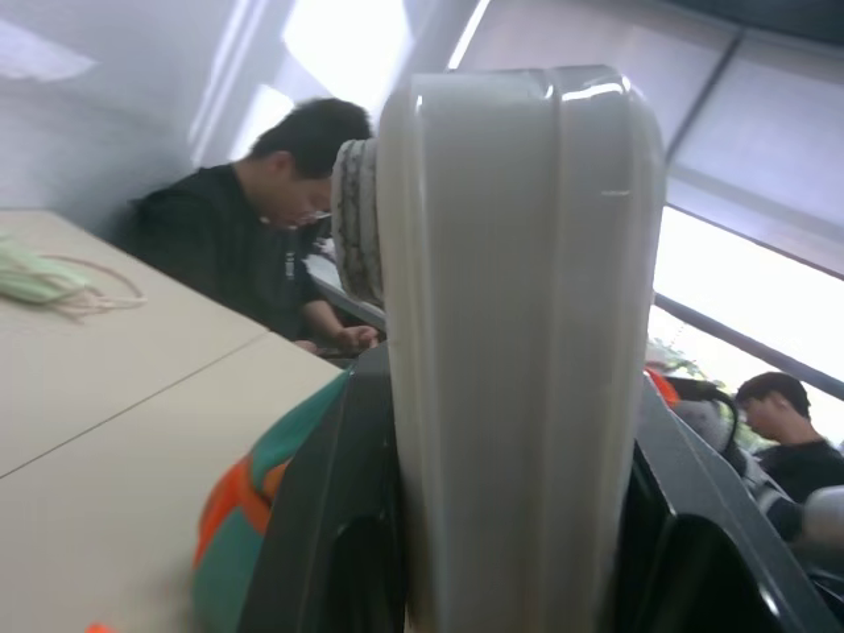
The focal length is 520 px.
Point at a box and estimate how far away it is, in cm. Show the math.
Position in the image: (528, 331)
Edges: (389, 348), (644, 348)
Size in pixels = 644 − 389 = 255 px
Physical size ≈ 2.8 cm
Distance from the camera = focal length × physical size / size in pixels = 520 × 2.8 / 255 = 5.7 cm
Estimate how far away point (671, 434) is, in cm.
6.5
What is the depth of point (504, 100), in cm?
5.6
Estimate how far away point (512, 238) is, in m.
0.055
